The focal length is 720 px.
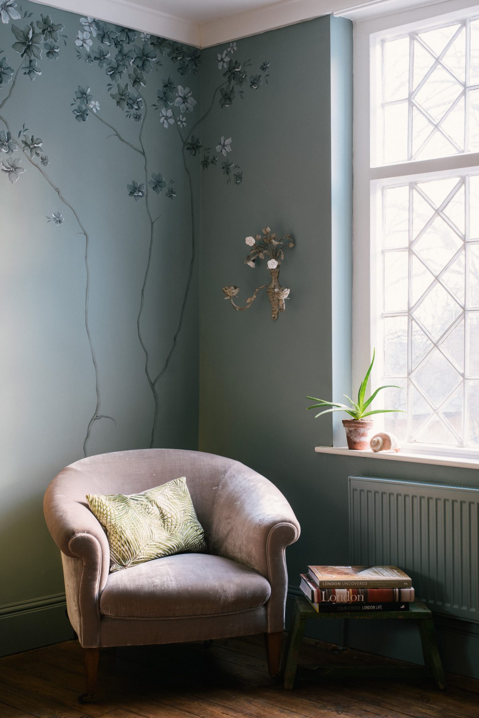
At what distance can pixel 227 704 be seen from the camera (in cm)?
239

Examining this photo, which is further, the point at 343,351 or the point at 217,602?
the point at 343,351

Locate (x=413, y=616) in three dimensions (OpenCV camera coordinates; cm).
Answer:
(60, 88, 246)

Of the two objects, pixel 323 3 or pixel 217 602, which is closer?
pixel 217 602

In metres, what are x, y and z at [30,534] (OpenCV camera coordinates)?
(-0.84, 0.70, 2.88)

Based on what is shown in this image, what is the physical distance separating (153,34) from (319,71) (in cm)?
80

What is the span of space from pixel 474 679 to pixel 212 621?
3.25 feet

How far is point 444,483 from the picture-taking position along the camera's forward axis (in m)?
2.66

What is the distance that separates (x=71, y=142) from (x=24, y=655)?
6.80 ft

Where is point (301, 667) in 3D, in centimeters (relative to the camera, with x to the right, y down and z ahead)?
(22, 110, 257)

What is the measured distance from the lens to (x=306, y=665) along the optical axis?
2.59 metres

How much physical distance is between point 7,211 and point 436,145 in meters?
1.72

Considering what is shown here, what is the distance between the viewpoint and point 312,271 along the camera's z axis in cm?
303

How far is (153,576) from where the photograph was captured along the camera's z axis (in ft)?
7.80

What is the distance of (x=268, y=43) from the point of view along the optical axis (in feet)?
10.4

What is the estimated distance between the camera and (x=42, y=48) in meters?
2.89

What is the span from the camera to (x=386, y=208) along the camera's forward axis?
9.91ft

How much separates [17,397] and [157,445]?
736 millimetres

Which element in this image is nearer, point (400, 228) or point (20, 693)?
point (20, 693)

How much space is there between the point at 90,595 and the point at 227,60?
2.41 m

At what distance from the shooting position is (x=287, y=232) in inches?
122
